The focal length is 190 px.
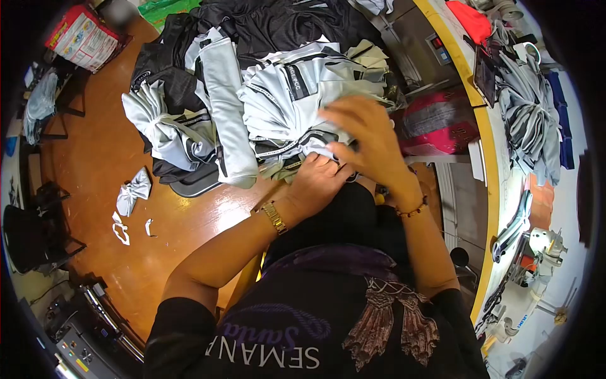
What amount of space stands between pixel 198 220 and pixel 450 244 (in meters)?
1.435

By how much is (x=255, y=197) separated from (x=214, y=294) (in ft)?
2.175

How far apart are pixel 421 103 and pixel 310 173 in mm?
588

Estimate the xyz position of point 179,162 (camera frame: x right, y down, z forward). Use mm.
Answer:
(-242, -73, 347)

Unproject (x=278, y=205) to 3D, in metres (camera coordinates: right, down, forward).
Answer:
(-0.028, 0.012, 0.312)

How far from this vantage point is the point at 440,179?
2.732 feet

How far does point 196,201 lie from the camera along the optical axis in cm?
86.0

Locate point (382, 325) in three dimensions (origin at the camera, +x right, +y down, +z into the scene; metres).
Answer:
(0.090, 0.133, 0.155)

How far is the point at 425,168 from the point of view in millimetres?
977

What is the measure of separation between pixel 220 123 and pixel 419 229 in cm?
42.2

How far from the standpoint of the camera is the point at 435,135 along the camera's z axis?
20.74 inches

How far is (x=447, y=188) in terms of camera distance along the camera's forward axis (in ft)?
2.626

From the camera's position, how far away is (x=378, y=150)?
0.740 feet

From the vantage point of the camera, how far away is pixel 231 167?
1.216ft

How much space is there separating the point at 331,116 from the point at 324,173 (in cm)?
9.6

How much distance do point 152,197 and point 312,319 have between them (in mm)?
996

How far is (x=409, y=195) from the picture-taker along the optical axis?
0.769ft

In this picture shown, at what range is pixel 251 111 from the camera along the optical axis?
0.336 meters
